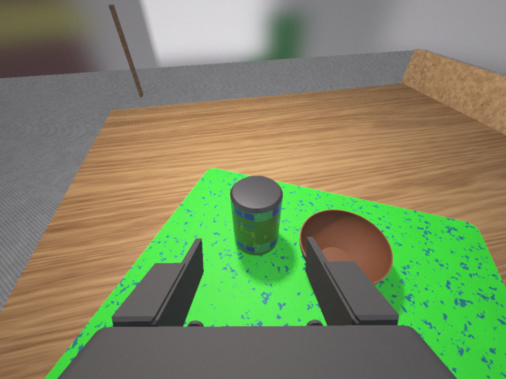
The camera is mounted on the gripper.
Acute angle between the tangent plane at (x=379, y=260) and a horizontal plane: 61 deg
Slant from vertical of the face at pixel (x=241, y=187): 90 deg
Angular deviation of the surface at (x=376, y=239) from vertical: 19 deg
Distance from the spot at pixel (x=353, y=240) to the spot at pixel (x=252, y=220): 17.5 cm
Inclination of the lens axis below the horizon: 43 deg
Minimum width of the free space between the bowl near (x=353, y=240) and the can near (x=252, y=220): 3.2 cm
